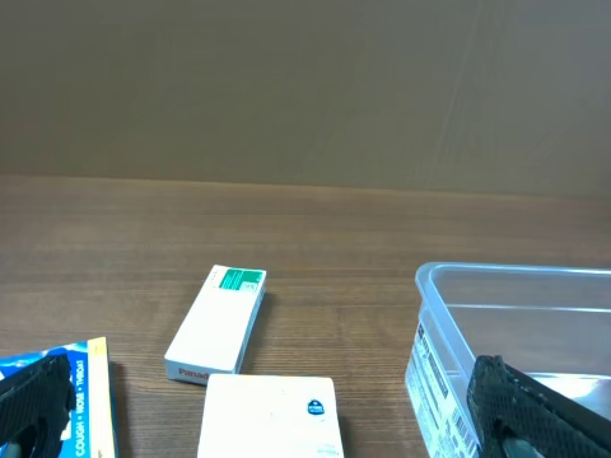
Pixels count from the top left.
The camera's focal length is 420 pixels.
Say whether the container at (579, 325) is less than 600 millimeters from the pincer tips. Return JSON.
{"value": true}
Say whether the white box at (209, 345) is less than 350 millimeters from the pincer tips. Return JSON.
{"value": true}
